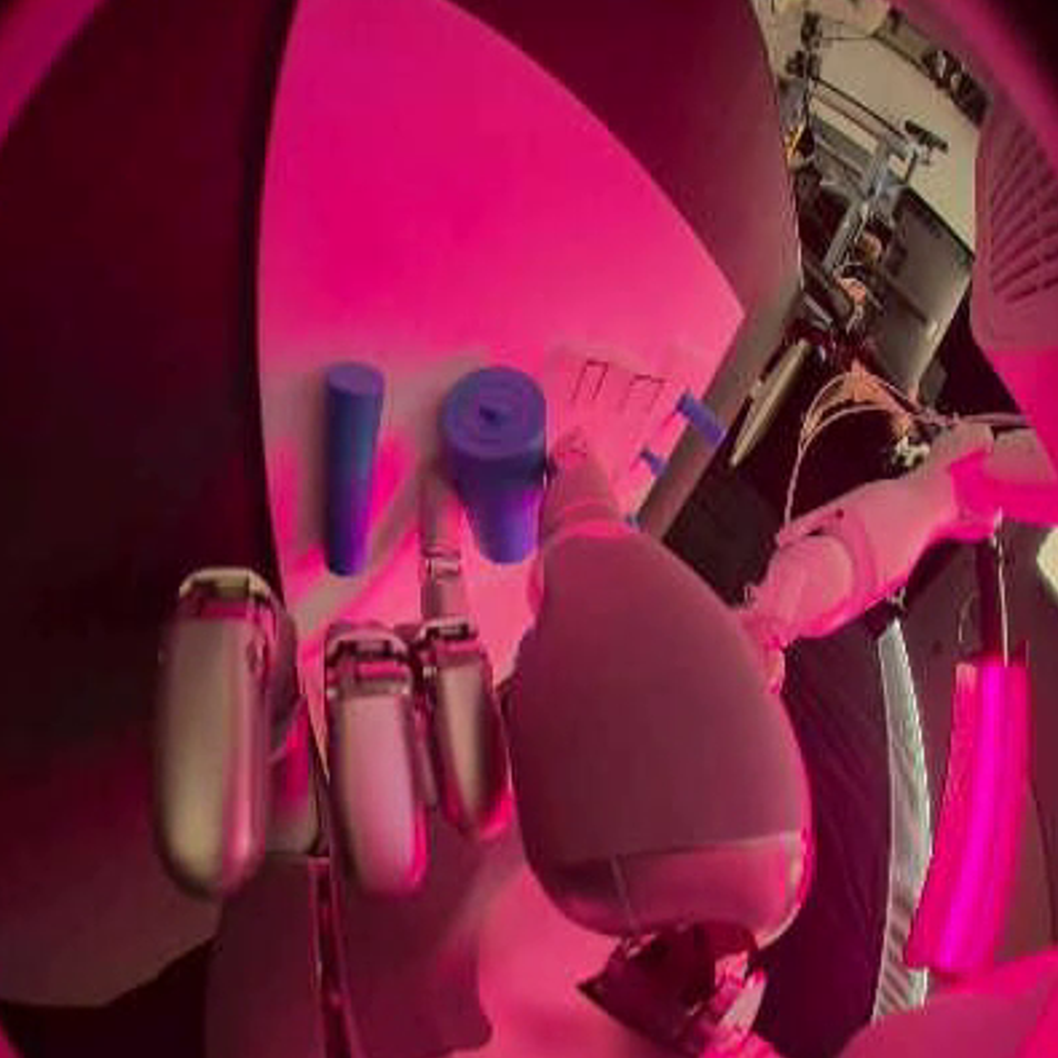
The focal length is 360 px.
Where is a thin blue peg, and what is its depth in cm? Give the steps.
Location: (352, 467)
Edges: (348, 574), (355, 366)
Size in the image = √((355 − 348)² + (574 − 366)²) = 208 px
True size ≈ 4.7 cm
Depth = focal length × true size / size in the image = 360 × 4.7 / 208 = 8.1 cm
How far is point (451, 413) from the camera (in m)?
0.108
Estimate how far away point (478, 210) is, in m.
0.077
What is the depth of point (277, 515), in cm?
8.9
